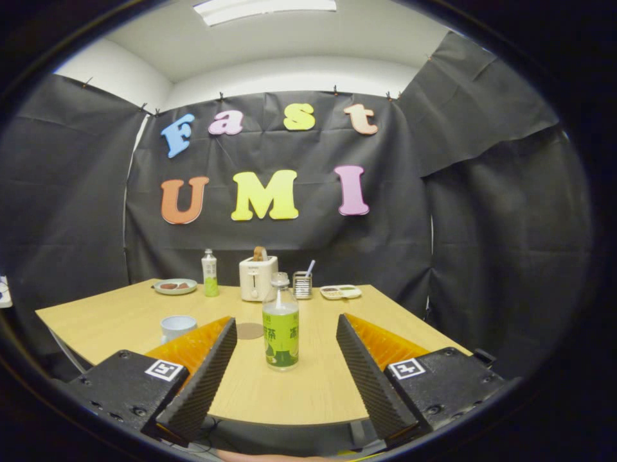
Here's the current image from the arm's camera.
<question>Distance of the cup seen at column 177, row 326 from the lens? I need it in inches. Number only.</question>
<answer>11.4</answer>
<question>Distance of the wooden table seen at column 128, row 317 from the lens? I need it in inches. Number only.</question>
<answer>14.5</answer>
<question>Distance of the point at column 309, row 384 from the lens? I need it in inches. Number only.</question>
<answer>9.5</answer>
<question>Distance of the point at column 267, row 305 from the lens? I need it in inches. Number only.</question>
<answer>11.5</answer>
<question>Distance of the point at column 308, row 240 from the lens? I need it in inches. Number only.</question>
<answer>39.5</answer>
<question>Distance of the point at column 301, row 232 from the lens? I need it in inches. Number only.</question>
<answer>39.7</answer>
